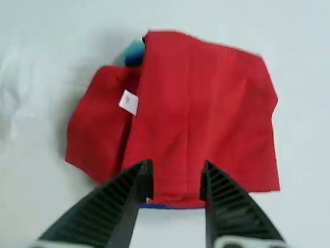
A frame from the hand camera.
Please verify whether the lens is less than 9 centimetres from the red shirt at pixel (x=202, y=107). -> No.
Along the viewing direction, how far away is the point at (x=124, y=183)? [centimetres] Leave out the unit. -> 11.3
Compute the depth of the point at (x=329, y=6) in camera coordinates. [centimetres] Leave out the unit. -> 39.9
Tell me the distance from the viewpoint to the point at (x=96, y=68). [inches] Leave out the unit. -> 11.1
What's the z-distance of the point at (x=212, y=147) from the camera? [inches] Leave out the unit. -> 9.3
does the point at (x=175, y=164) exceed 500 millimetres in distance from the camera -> No.
